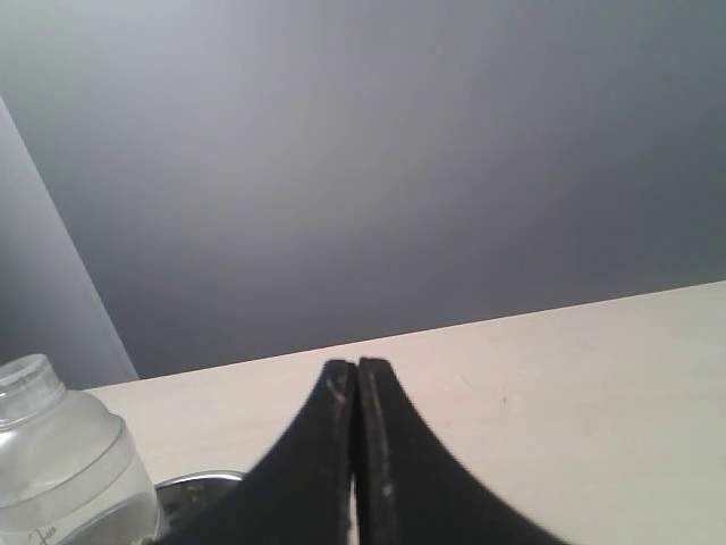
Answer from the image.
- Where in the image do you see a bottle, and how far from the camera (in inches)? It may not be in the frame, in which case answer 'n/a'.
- (57, 455), 11.3 inches
